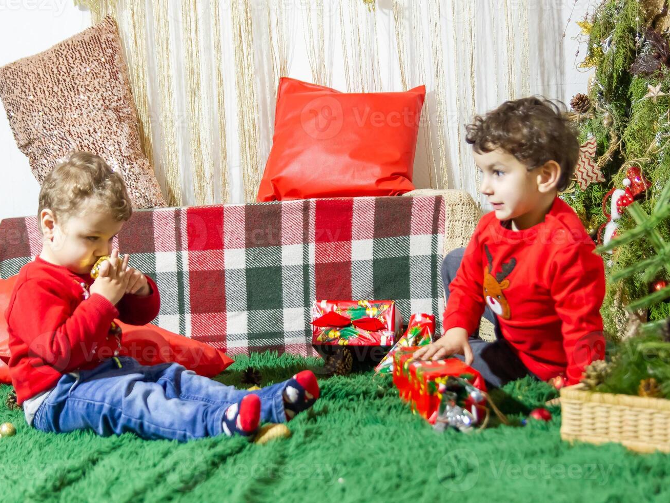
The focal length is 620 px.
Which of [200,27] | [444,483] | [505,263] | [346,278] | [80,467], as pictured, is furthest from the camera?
[200,27]

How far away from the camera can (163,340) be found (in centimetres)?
157

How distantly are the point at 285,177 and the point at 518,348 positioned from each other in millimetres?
943

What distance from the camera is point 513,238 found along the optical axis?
125 centimetres

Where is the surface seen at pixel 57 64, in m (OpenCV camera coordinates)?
(-0.91, -0.61, 2.03)

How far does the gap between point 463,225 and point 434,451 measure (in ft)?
2.92

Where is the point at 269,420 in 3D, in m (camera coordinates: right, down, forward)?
(-0.12, 0.31, 1.15)

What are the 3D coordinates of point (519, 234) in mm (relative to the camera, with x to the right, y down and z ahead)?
(372, -35, 1249)

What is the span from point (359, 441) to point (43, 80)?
1.63m

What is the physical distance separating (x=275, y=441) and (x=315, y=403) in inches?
9.5

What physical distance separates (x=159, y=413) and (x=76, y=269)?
356 millimetres

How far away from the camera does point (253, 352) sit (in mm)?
1823

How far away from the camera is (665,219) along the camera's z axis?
1655 millimetres

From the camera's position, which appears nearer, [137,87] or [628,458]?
[628,458]

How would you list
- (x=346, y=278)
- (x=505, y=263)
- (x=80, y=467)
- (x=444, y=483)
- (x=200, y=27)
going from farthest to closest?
(x=200, y=27) > (x=346, y=278) > (x=505, y=263) > (x=80, y=467) > (x=444, y=483)

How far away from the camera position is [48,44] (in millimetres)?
2221

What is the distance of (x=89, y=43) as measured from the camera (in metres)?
2.06

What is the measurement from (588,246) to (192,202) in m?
1.46

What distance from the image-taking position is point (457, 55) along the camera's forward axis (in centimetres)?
211

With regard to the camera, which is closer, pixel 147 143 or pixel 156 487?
pixel 156 487

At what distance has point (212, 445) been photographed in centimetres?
105

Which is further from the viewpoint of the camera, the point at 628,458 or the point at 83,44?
the point at 83,44

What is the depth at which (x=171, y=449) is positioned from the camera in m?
1.07
